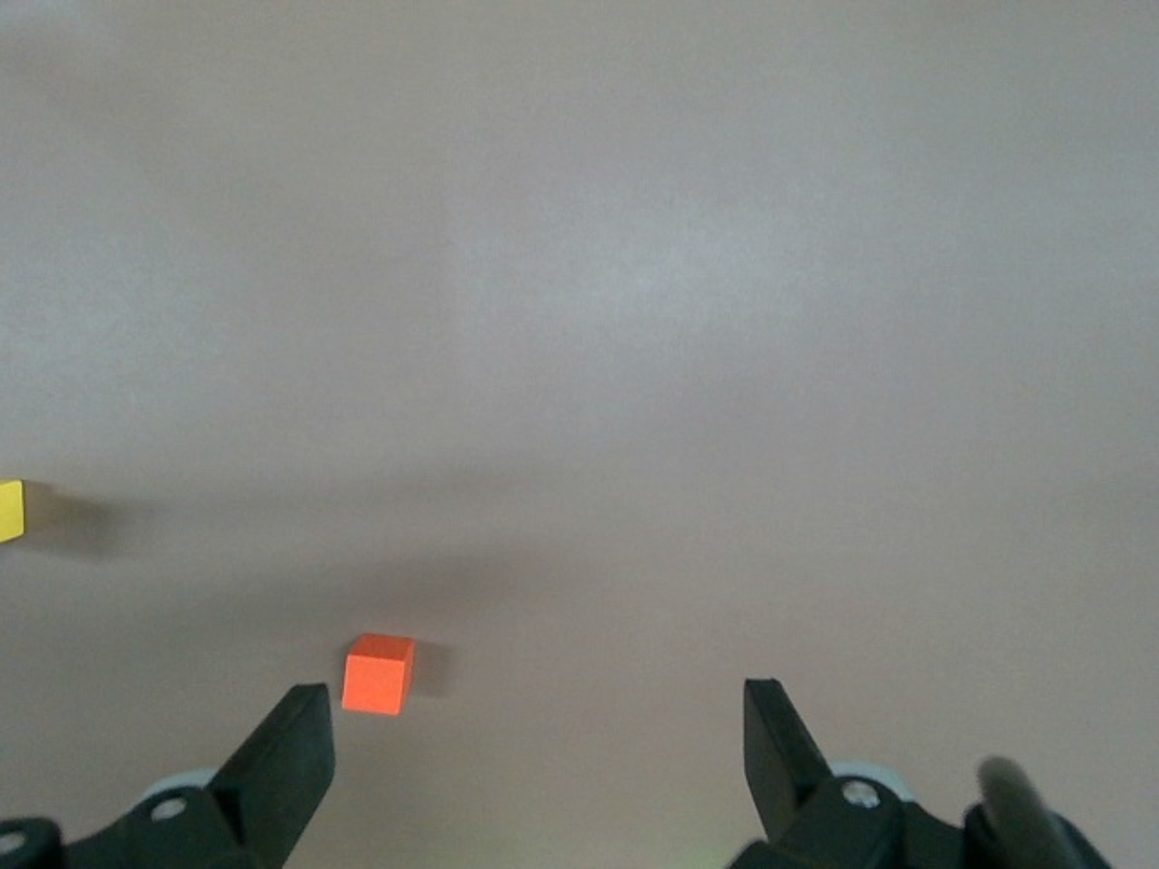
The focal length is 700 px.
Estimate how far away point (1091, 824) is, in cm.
69.6
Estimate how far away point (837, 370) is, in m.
0.63
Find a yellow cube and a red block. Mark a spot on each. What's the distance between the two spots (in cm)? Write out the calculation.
Yellow cube: pixel (9, 487), depth: about 59.7 cm
Red block: pixel (381, 661), depth: about 59.8 cm
Gap in the image plane: about 35.3 cm
Depth gap = 59.8 - 59.7 = 0.1 cm
Straight-line distance = sqrt(gap in the image plane^2 + depth gap^2) = sqrt(35.3^2 + 0.1^2) = 35.3 cm
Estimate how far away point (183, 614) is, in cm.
63.3
